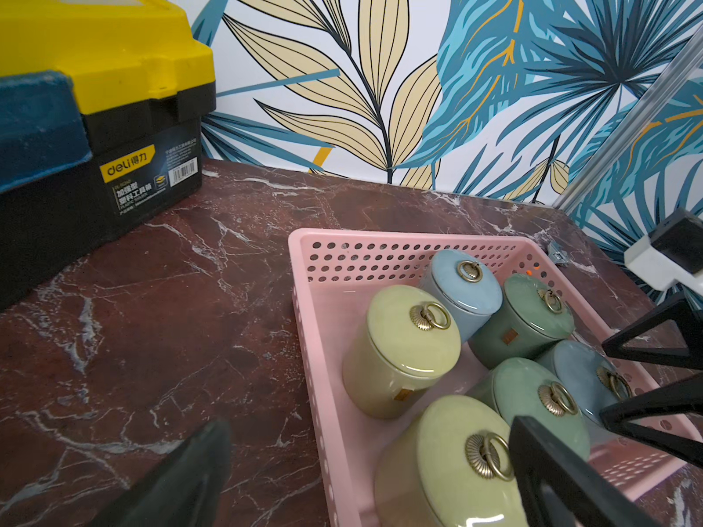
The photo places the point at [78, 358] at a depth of 239 mm.
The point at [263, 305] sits 313 mm from the camera.
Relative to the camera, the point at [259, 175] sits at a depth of 459 mm.
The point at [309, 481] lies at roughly 225 mm from the camera.
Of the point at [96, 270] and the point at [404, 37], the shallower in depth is the point at [96, 270].
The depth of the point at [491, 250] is 387 mm.
